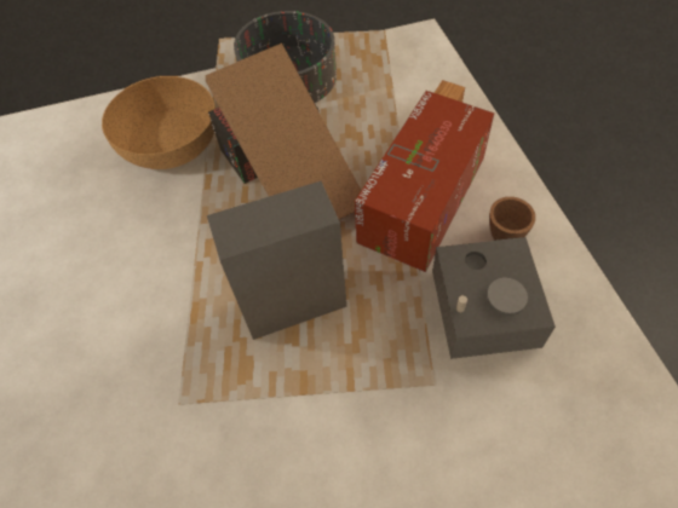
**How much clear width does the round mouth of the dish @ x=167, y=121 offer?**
5.7 inches

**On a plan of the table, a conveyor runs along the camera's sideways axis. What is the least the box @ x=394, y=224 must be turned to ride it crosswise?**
33 deg

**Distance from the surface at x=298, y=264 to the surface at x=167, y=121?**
15.8 inches

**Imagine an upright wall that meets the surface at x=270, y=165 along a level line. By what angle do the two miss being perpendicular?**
31 deg

